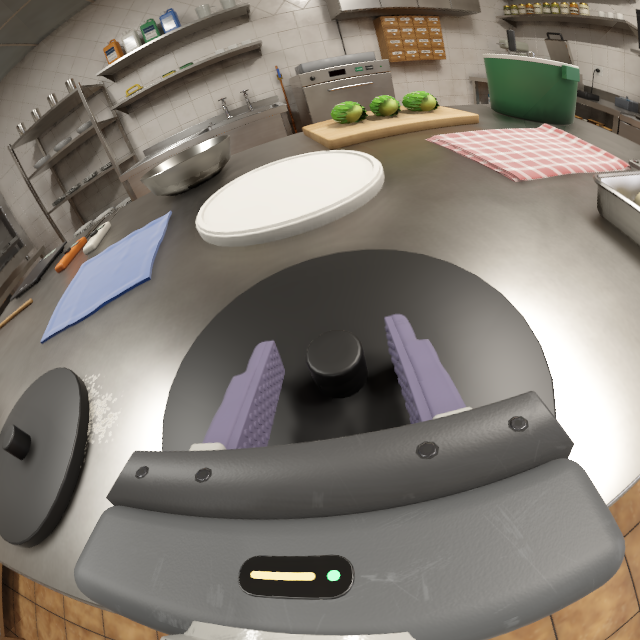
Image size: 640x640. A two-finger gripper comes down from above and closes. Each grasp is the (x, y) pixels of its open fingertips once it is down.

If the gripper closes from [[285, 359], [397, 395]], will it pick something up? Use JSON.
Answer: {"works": true}

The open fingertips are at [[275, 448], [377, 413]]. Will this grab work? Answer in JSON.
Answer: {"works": false, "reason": "misses"}

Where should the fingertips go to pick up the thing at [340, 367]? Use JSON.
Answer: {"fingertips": [[293, 386], [385, 355]]}

